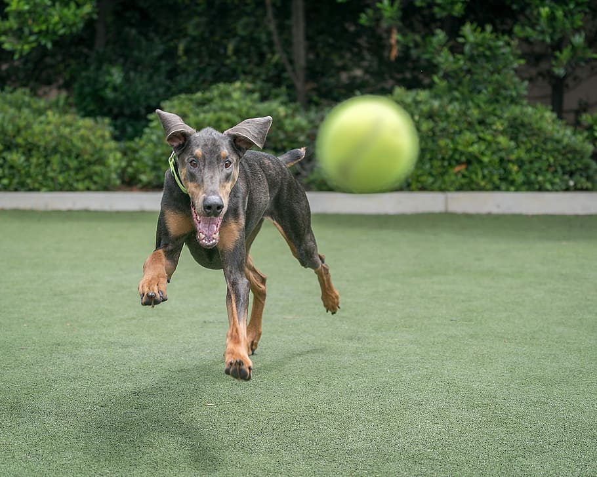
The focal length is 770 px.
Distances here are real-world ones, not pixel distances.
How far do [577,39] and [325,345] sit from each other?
7.94m

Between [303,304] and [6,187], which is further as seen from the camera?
[6,187]

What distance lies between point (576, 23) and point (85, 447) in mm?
9850

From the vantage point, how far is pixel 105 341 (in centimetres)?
445

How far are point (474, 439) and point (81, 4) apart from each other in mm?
10594

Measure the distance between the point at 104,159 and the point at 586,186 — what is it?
6.93 m

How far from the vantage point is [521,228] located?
917cm

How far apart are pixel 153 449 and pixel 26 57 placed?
39.4 ft

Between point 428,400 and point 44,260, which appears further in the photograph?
point 44,260

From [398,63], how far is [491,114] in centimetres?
257

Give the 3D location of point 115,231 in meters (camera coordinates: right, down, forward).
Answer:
(-2.13, -0.08, 8.94)

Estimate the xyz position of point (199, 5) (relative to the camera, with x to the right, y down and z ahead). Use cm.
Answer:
(-168, -397, 1305)

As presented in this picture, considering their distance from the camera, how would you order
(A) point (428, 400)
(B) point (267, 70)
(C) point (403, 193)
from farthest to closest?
(B) point (267, 70)
(C) point (403, 193)
(A) point (428, 400)

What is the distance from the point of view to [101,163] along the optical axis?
37.1ft

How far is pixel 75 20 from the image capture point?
11297 millimetres

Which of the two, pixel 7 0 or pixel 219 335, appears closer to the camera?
pixel 219 335

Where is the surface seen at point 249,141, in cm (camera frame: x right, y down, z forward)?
(-23, -45, 358)

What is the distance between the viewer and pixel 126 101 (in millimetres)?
12773

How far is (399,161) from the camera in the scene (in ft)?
19.0

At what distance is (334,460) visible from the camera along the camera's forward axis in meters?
2.81

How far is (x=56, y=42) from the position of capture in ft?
44.2

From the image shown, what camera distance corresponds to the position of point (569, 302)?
545cm

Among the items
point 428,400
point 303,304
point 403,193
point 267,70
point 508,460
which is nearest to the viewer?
point 508,460
